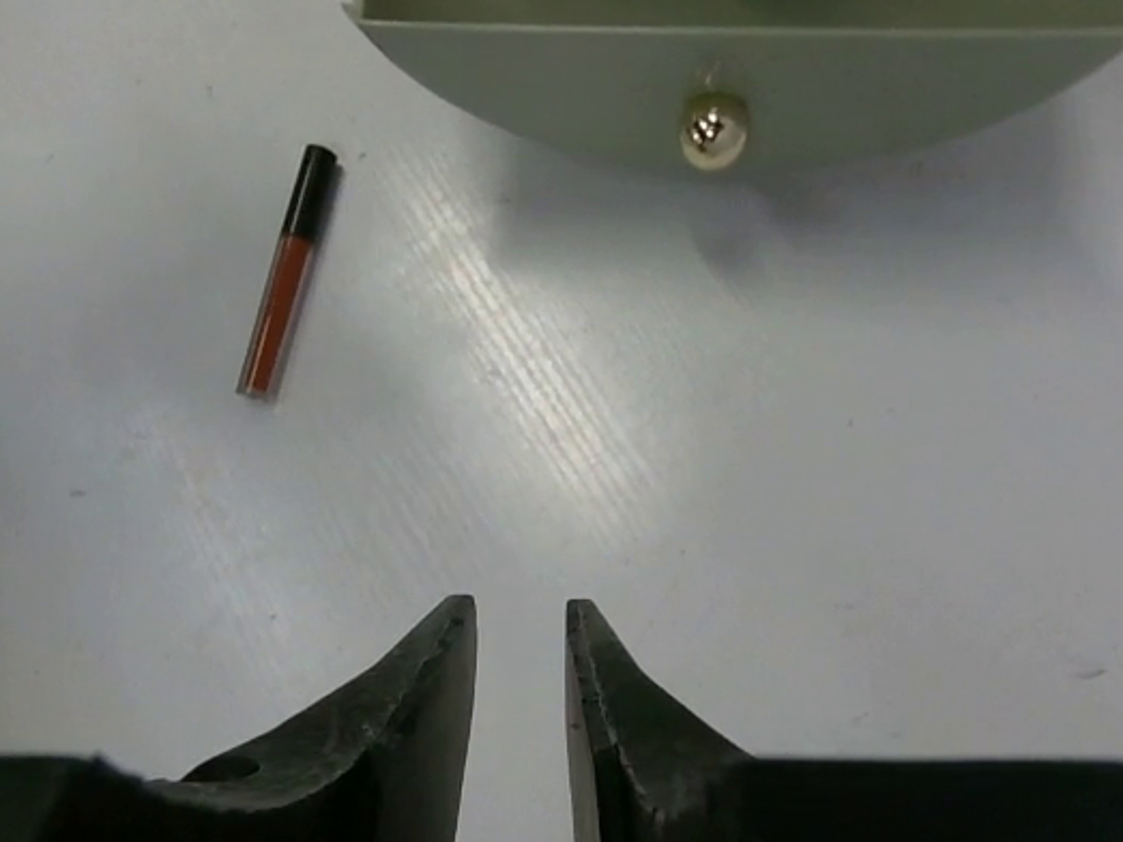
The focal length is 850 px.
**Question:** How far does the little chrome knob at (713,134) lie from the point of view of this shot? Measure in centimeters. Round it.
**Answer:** 26 centimeters.

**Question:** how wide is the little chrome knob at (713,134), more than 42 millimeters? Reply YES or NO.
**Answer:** NO.

